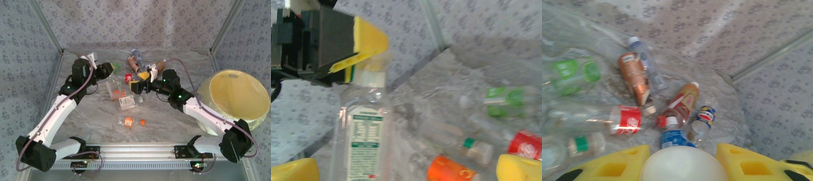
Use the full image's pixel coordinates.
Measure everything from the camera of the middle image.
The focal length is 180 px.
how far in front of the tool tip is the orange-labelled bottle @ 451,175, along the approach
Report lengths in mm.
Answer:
Approximately 153 millimetres.
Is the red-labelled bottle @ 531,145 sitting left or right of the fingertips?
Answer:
Confirmed: right.
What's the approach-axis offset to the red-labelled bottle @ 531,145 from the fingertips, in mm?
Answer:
The red-labelled bottle @ 531,145: 160 millimetres.
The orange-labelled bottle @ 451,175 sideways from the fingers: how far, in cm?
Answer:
Should be 7.9 centimetres to the right.
